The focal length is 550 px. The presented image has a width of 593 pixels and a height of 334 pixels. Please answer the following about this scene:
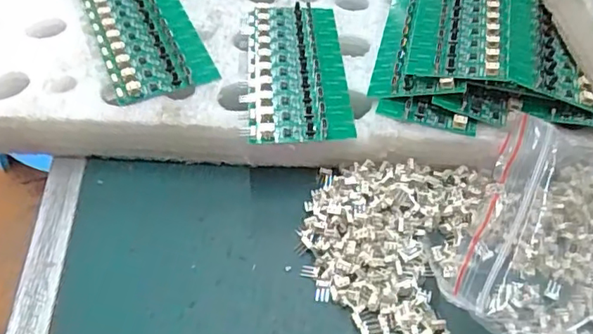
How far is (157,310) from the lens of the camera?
29.3 cm

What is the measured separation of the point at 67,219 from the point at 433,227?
20.5 centimetres

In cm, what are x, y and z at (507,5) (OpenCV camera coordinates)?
(14.8, -11.3, 36.7)

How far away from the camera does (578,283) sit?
0.285 metres

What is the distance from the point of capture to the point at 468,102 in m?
0.329

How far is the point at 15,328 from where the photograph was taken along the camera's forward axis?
0.949 ft

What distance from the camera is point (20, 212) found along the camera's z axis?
4.523 feet

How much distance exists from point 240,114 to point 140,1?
0.135 m

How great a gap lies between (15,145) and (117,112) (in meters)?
0.068

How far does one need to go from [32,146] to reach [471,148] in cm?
26.5

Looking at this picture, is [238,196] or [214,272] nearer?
[214,272]

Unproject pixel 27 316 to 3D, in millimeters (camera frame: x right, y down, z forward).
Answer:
(-129, 72, 292)

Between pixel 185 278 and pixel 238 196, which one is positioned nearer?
pixel 185 278

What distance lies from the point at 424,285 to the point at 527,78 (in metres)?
0.141

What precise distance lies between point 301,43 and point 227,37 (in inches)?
2.11

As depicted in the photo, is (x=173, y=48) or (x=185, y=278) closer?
(x=185, y=278)

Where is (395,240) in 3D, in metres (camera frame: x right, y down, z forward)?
(0.055, 0.040, 0.302)

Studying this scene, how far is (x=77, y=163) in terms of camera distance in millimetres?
361

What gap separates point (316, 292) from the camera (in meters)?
0.296

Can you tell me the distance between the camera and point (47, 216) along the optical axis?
33.0 cm

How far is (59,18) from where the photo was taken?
404 mm
